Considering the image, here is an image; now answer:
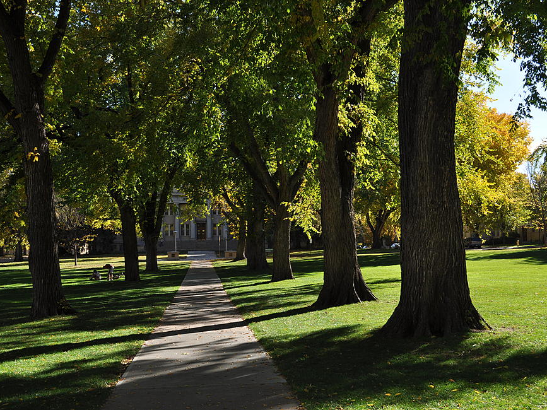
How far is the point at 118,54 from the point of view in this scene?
16428 mm

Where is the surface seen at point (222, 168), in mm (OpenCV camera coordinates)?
(-2575, -1828, 27284)

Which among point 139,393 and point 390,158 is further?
point 390,158

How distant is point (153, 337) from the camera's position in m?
10.3

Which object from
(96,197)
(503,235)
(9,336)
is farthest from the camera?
(503,235)

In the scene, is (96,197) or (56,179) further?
(96,197)

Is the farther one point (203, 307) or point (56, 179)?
point (56, 179)

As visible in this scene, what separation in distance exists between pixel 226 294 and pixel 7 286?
47.8 feet

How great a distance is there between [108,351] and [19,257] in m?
63.4

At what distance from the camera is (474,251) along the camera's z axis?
48.4 metres

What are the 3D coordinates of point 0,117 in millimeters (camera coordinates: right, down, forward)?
(-10196, -3285, 20057)

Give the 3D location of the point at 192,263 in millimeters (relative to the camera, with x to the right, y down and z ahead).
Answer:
(-7435, 5371, 49804)

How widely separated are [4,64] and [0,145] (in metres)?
5.98

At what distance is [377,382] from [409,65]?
17.1 feet

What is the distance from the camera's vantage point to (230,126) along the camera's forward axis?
1954 centimetres

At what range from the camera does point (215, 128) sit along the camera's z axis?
17296 mm

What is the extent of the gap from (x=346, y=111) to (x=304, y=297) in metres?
5.91

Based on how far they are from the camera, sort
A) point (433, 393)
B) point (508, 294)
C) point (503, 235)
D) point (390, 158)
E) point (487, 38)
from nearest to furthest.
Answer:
point (433, 393) → point (487, 38) → point (508, 294) → point (390, 158) → point (503, 235)

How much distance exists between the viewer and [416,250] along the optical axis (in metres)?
8.84

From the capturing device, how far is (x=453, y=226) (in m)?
8.79

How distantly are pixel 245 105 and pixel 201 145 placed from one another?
12.0ft

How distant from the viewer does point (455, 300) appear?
886 cm

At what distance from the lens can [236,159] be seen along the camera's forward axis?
84.3ft
